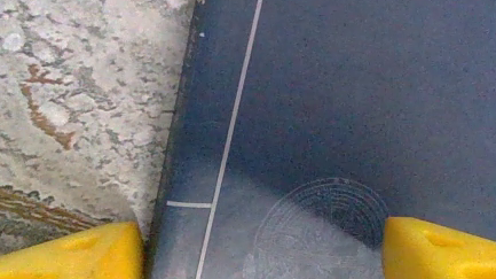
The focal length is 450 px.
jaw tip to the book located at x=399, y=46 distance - 2 in
